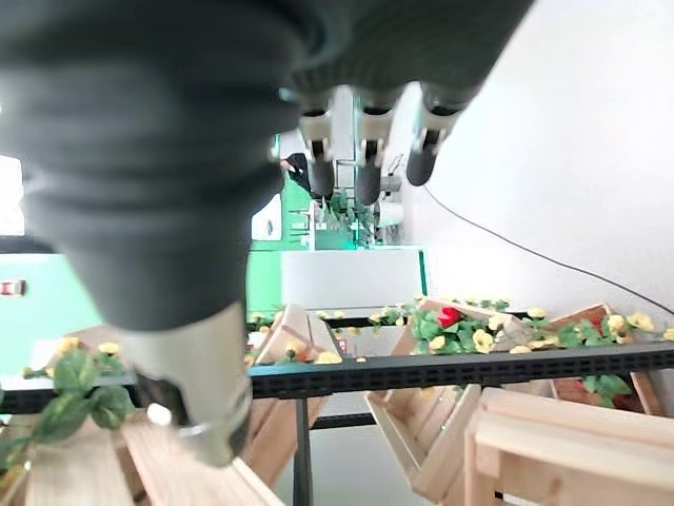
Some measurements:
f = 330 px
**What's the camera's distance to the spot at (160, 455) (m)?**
Around 0.308 m

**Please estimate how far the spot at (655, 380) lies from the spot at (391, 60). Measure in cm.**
Around 108.5 cm

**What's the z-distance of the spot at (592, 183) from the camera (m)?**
Around 0.970 m

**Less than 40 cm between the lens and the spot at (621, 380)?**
No

